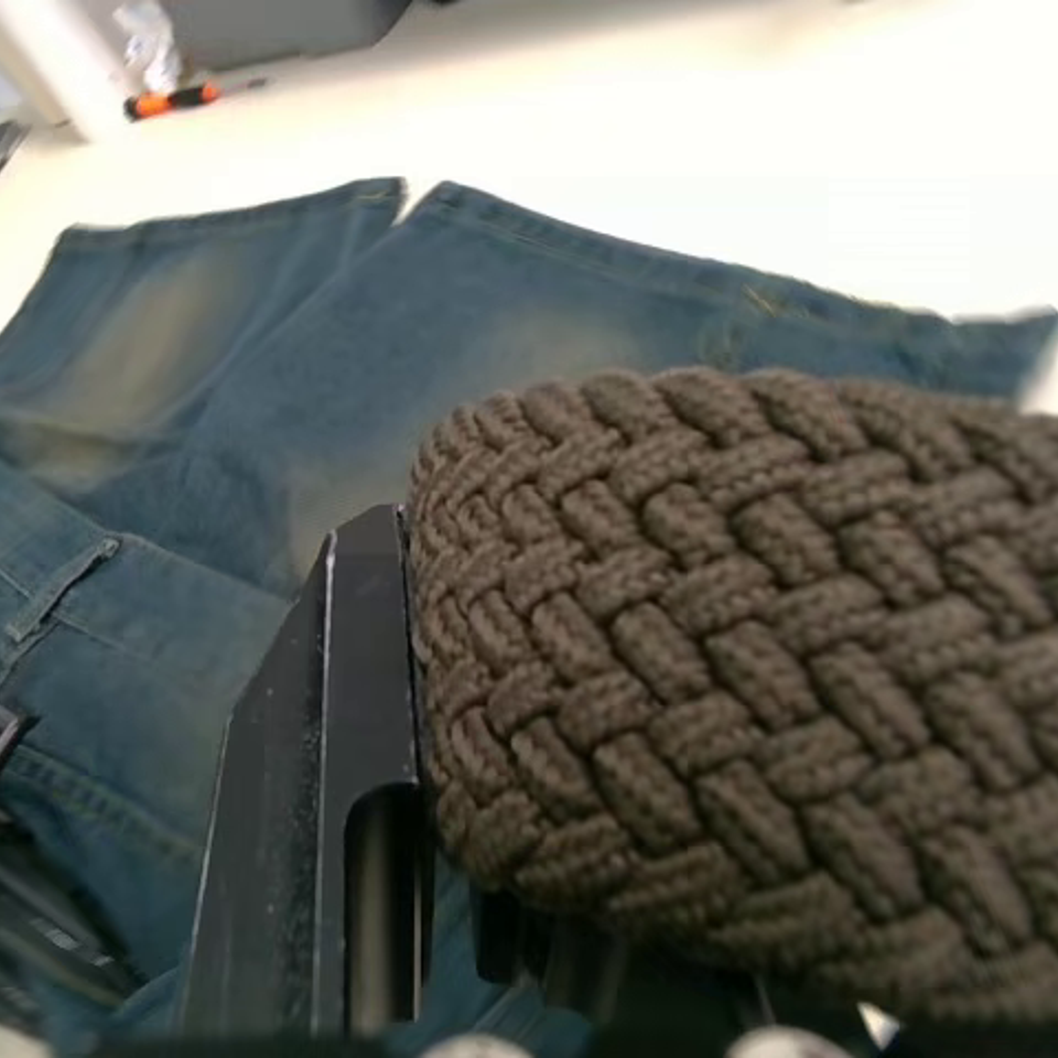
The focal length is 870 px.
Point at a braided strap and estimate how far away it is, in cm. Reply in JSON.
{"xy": [765, 633], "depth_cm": 5.7}
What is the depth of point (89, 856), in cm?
29.0
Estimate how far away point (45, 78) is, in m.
0.619
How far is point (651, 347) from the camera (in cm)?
32.9
